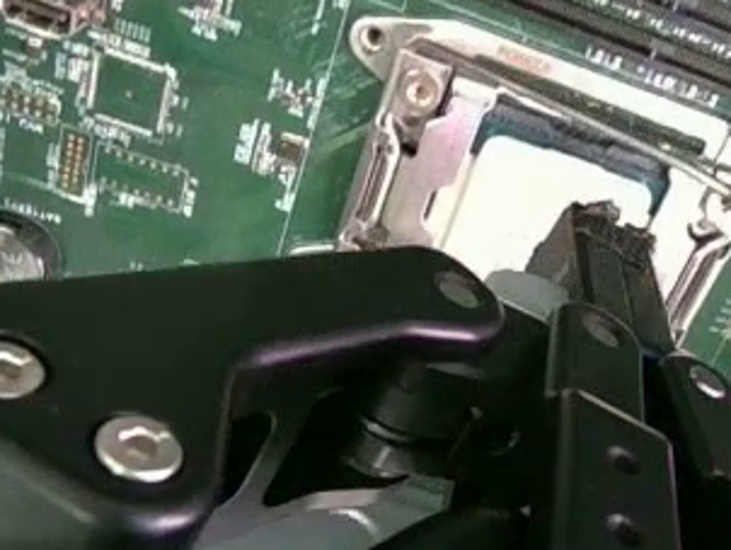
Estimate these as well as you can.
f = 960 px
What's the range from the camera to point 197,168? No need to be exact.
Around 0.22 m.
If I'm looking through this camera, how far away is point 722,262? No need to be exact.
0.21 m or so.
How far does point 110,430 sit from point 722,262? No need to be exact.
Somewhere around 0.17 m.
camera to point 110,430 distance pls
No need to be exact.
0.08 m from the camera.
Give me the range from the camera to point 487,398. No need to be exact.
Depth: 0.11 m.
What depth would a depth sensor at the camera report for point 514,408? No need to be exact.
I'd say 0.11 m.
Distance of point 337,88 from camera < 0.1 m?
No.
